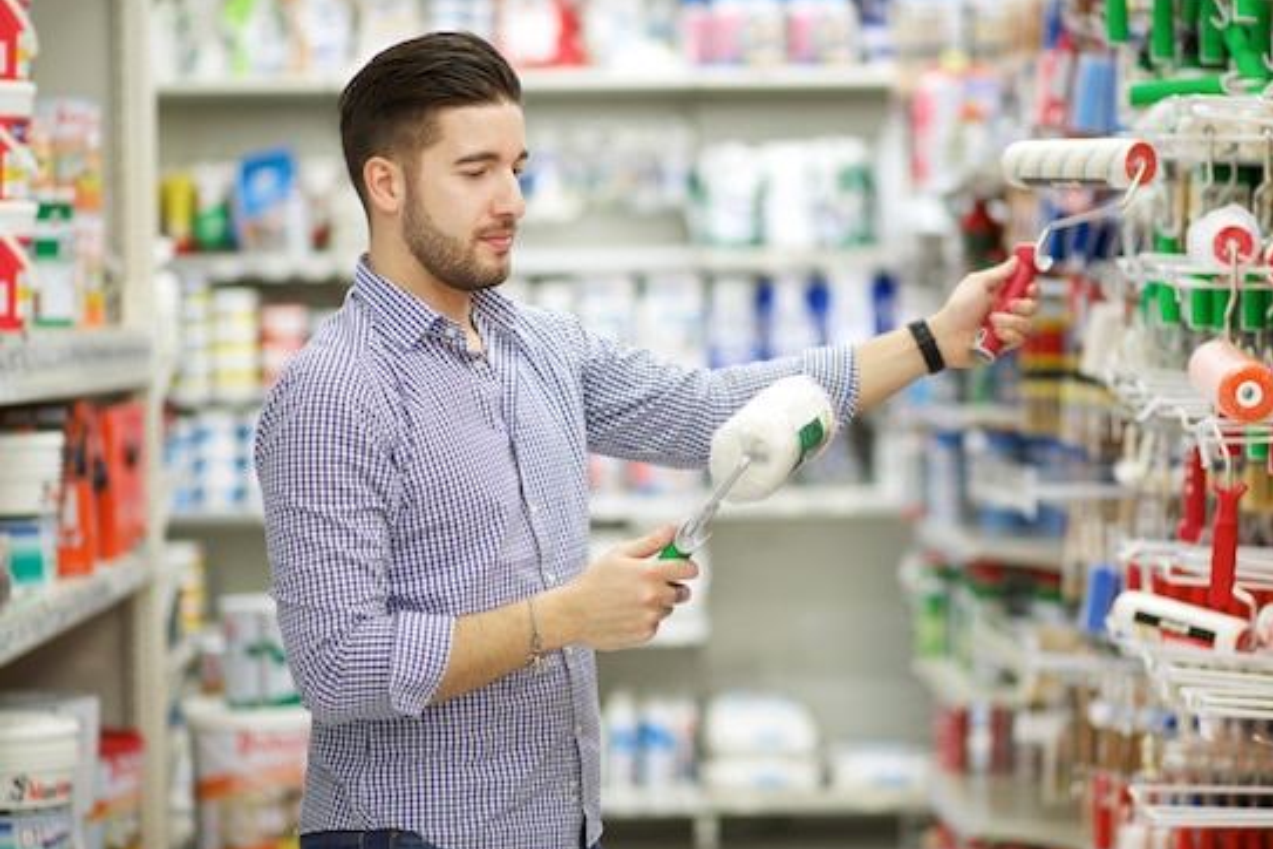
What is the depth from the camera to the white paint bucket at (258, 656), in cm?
416.0
